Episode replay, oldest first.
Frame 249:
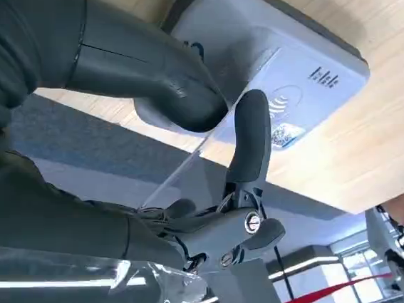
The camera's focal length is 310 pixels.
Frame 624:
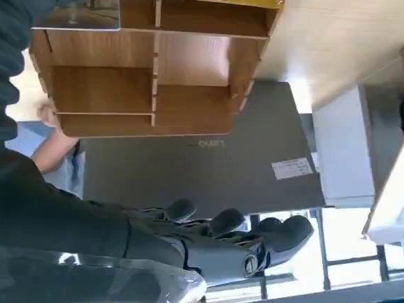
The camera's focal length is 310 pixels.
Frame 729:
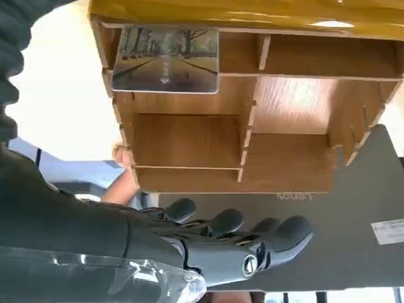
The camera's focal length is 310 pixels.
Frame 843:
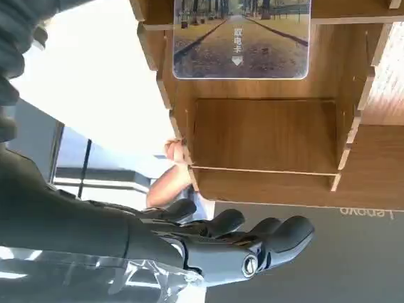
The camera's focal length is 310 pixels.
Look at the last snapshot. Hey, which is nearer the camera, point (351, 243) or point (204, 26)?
point (204, 26)
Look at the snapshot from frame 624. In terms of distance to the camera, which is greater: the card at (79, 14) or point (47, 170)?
point (47, 170)
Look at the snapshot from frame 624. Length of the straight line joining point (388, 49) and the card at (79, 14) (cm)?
47.4 centimetres
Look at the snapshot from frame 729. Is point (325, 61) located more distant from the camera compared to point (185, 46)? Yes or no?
yes
